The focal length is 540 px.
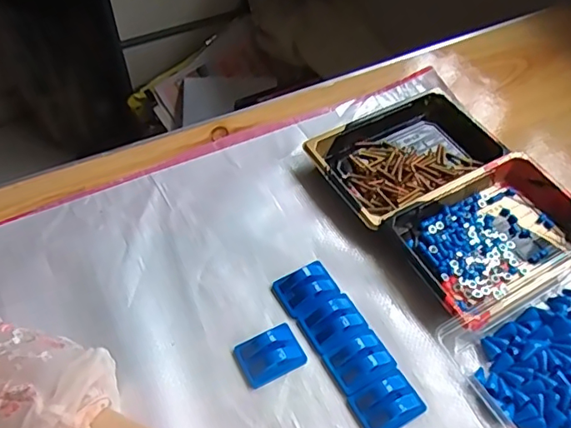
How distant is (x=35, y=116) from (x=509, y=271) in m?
1.570

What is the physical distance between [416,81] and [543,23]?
0.208 meters

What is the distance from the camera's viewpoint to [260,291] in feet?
1.379

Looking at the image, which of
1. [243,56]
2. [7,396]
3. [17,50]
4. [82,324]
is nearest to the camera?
[7,396]

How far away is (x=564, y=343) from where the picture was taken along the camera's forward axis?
0.395m

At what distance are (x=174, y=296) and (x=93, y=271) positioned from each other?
6.9 cm

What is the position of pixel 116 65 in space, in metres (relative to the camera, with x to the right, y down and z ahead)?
(-0.475, -0.417, 1.496)

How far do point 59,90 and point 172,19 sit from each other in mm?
543

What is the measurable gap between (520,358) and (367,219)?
15.3 cm

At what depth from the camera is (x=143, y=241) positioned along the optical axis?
0.446m

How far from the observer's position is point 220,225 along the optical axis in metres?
0.457

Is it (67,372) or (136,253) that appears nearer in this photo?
(67,372)

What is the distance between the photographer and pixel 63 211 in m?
0.463

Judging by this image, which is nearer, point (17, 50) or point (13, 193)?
point (13, 193)

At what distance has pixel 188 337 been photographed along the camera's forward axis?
0.397 meters

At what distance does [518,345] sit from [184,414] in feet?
0.795

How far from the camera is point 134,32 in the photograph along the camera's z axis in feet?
3.927

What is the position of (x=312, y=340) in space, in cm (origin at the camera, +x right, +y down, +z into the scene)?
(2.0, 9.4, 39.8)

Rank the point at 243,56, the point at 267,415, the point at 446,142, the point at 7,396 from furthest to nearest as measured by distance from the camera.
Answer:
the point at 243,56, the point at 446,142, the point at 267,415, the point at 7,396

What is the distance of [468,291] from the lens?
424 millimetres

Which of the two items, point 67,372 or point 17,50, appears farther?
point 17,50

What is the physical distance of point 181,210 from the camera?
0.465 meters

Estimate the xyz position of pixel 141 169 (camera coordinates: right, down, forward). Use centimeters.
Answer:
(-13.4, -4.1, 49.5)
